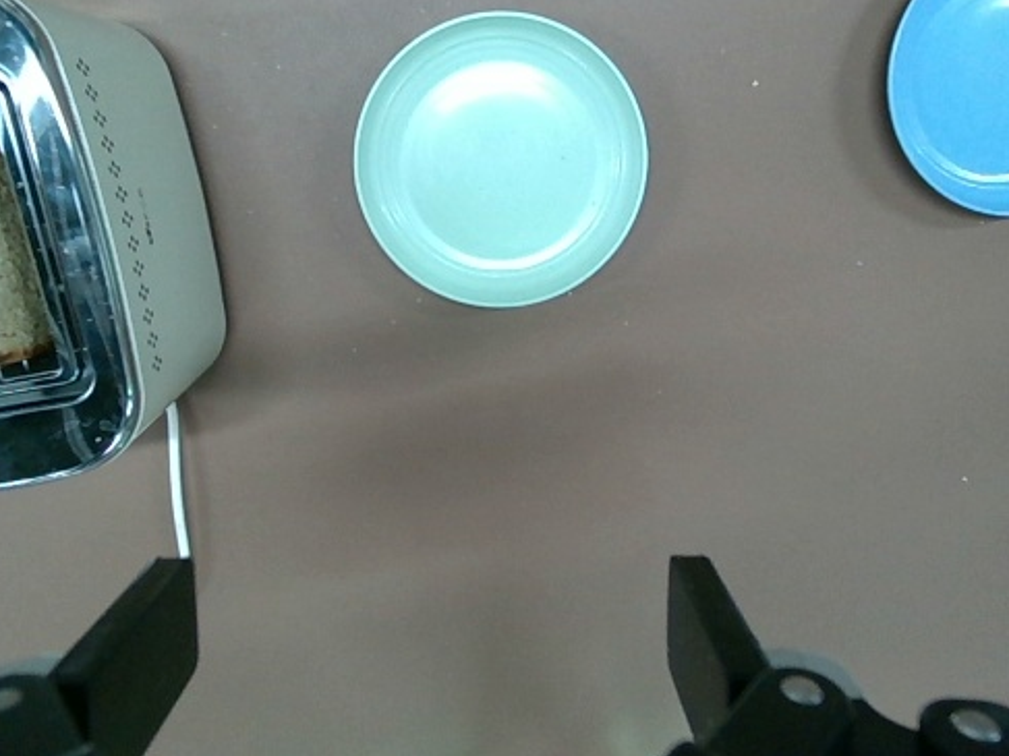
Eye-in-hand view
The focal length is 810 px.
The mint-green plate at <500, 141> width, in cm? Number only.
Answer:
20
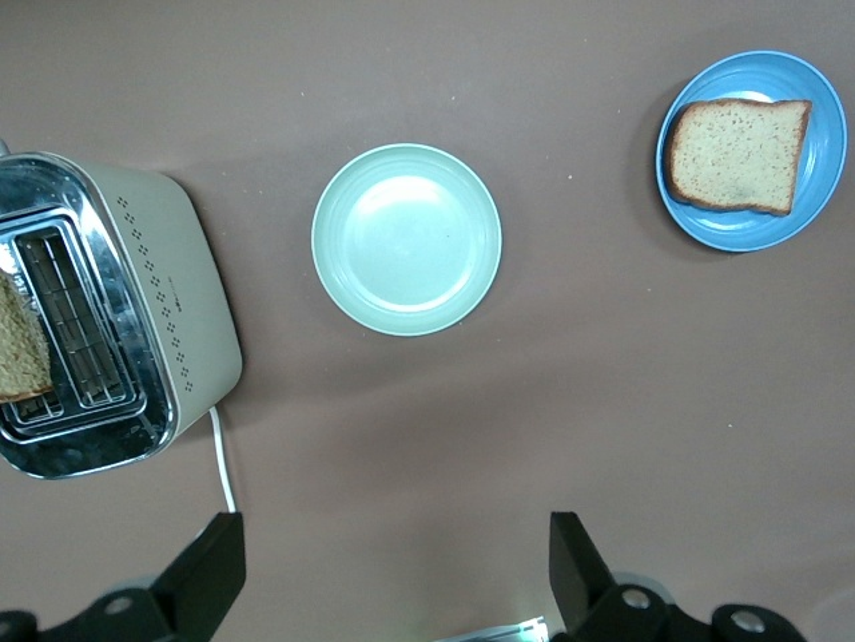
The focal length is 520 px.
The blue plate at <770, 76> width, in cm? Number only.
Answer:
20
